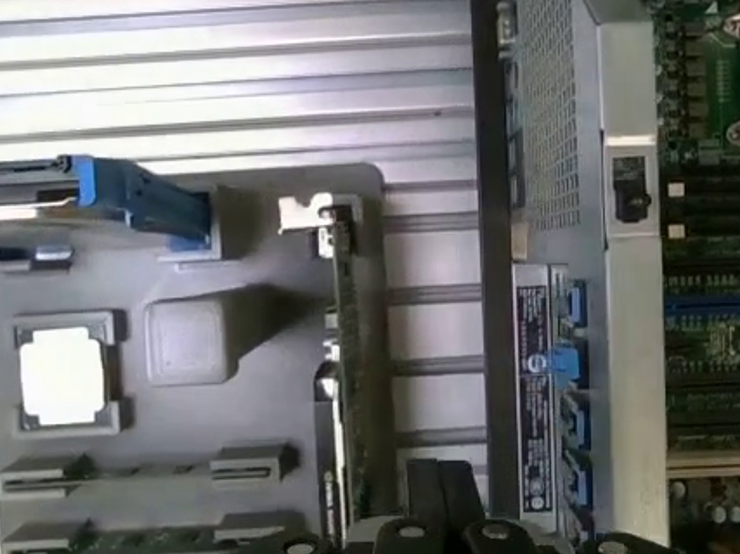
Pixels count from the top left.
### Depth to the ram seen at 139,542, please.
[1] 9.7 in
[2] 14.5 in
2

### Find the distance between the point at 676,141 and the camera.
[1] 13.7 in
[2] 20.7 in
1

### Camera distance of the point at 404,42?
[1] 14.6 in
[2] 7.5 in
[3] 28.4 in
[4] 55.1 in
1

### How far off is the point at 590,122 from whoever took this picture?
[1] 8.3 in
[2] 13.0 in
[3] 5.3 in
1

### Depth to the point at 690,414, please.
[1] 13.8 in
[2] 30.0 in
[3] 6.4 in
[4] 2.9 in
1

